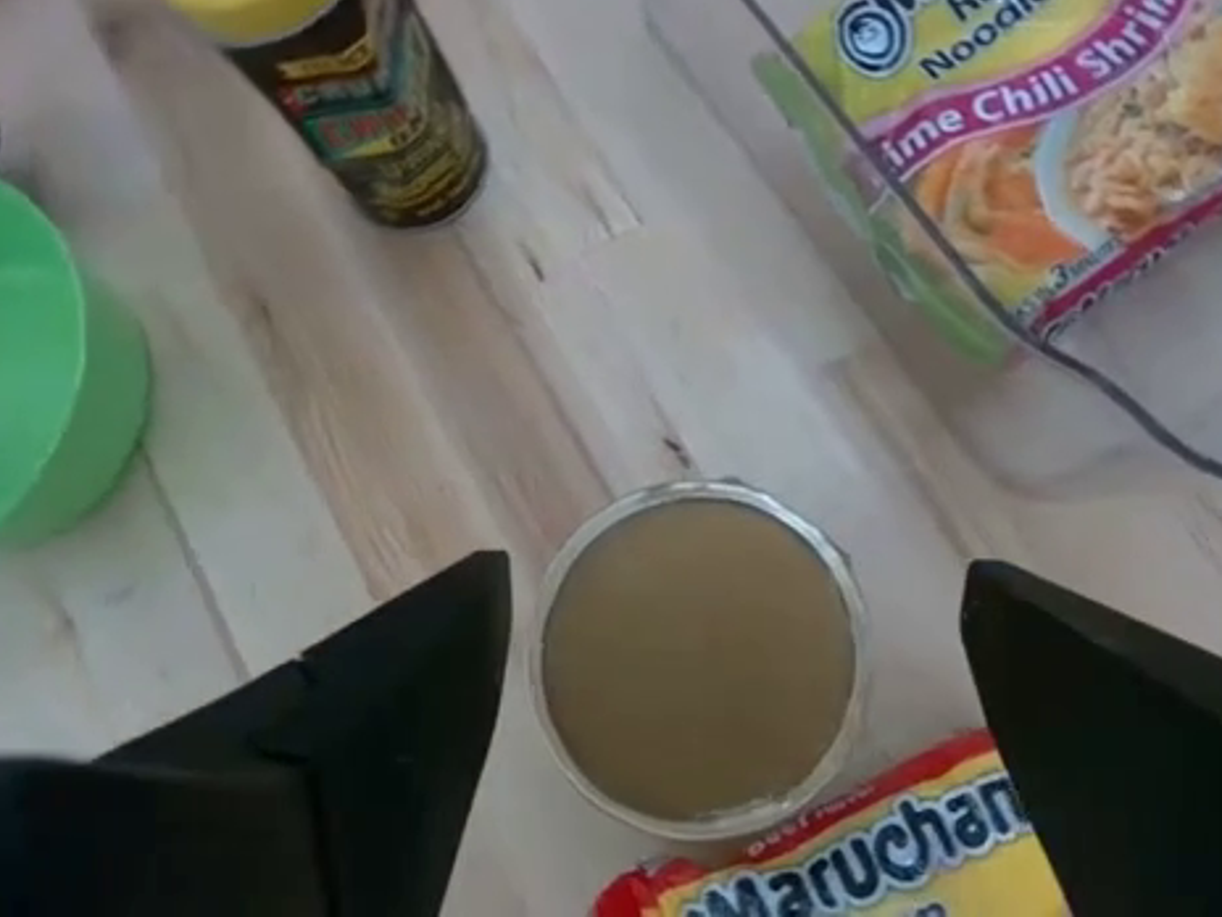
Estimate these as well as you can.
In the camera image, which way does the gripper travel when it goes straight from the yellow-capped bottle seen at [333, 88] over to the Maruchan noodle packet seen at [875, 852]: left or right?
right
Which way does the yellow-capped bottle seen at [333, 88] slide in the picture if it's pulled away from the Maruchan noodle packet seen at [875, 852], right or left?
left
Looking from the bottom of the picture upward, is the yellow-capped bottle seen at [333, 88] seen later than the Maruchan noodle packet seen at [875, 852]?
yes
